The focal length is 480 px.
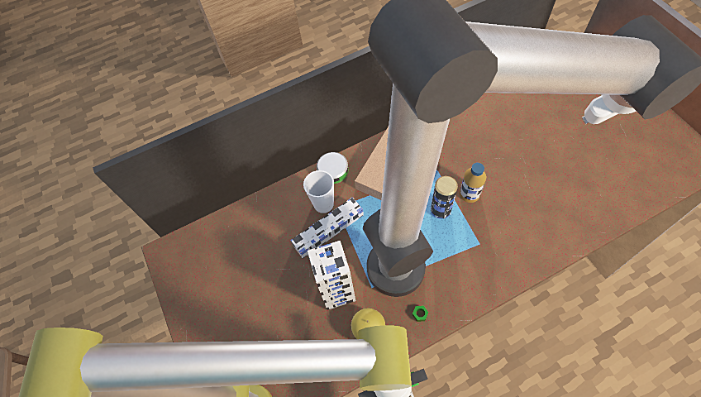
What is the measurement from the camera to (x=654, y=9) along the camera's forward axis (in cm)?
125.5

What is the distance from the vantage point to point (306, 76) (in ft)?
4.306

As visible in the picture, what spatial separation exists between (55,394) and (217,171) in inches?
38.44

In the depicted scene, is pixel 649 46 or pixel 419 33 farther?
pixel 649 46

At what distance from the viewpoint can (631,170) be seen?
1260 millimetres

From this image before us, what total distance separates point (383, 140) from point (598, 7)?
76.7 centimetres

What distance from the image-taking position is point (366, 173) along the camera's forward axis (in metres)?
1.258

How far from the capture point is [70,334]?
53.7 centimetres

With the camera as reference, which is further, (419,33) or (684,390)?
(684,390)

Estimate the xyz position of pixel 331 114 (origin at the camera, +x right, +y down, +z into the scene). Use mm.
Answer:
(-58, -260, 1484)

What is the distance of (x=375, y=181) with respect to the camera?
4.082 ft

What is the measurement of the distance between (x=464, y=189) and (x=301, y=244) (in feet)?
1.422

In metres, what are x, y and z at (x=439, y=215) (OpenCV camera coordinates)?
(0.225, 0.043, 1.210)

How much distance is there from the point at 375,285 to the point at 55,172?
2.076 metres

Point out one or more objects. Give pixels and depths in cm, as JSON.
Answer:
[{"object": "box", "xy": [327, 227], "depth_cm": 119.9}, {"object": "bottle", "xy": [473, 183], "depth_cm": 116.6}, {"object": "cup", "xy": [318, 188], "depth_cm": 124.9}, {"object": "can", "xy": [443, 197], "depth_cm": 112.5}]

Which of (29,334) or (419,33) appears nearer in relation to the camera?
(419,33)

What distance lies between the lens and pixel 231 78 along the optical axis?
8.763ft

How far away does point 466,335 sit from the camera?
1932 millimetres
